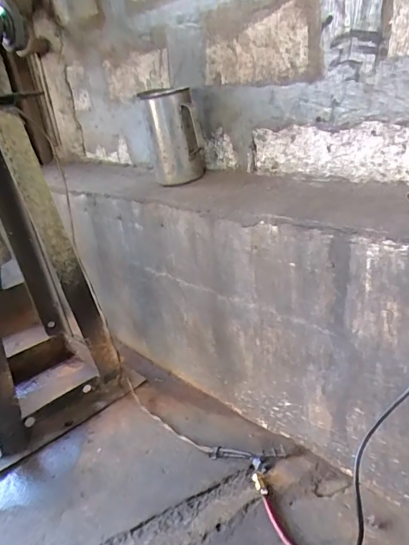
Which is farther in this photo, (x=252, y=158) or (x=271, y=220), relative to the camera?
(x=252, y=158)

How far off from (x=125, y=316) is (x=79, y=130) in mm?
722

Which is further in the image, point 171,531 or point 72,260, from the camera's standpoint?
point 72,260

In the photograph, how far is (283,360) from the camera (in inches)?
32.84

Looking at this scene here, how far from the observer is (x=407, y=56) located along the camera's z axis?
66.9 centimetres

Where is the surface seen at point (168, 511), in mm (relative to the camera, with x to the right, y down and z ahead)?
(-68, 460, 799)

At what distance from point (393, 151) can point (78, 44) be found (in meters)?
1.04

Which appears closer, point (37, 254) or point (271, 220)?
point (271, 220)

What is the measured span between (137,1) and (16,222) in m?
0.68

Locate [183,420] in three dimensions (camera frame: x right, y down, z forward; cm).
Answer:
(-5.1, 36.7, 103.0)

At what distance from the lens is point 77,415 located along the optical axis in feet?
3.56

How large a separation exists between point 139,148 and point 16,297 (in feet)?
2.83

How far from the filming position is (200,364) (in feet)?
3.54

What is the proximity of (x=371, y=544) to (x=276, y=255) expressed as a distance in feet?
1.66

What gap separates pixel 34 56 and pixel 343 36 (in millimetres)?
1188

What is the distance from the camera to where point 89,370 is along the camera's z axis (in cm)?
131.2

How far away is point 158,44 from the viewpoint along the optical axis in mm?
1052

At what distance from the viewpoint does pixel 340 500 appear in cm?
77.2

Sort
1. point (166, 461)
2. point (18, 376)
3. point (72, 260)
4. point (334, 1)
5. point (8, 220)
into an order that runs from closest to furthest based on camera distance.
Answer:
point (334, 1) < point (166, 461) < point (72, 260) < point (8, 220) < point (18, 376)

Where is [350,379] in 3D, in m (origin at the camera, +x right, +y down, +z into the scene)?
(0.255, 0.187, 0.725)

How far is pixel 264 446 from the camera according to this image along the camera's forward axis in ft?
3.01

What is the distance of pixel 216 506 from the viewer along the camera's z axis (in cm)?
78.7

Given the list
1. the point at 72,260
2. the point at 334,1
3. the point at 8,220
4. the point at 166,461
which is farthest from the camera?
the point at 8,220
